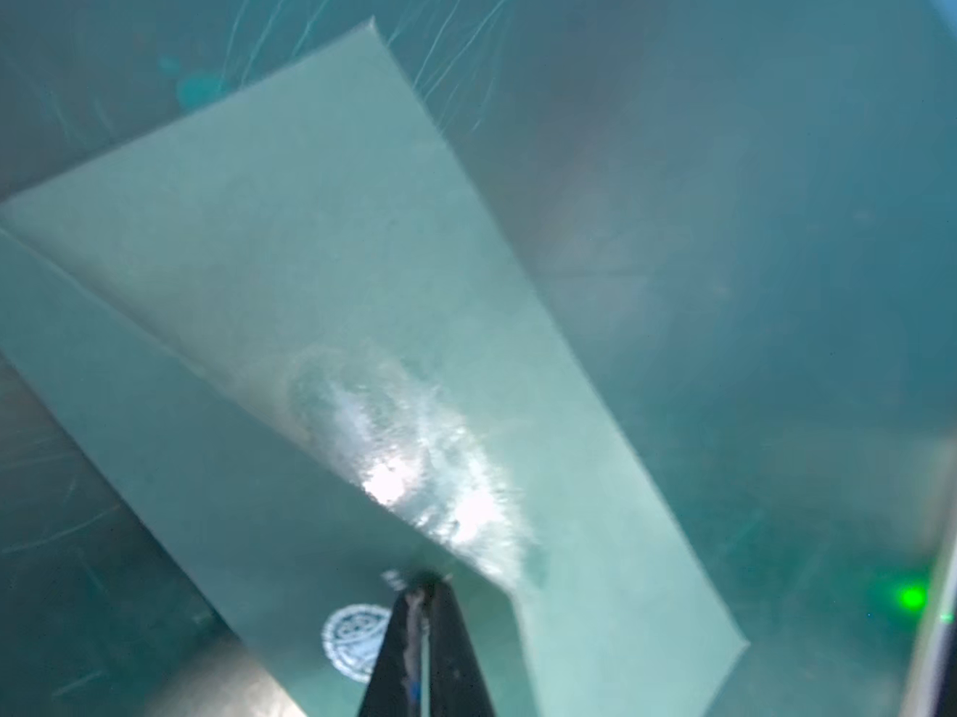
* **left or right from the fingertips to the white emblem:** left
* **the dark green envelope left or right of hand:** left
* **required vertical fingertip shift to the white emblem, wrist frame (centimetres; positive means down):** 2.8
* **Up/down (gripper camera) from the gripper's centerline to the dark green envelope:** up
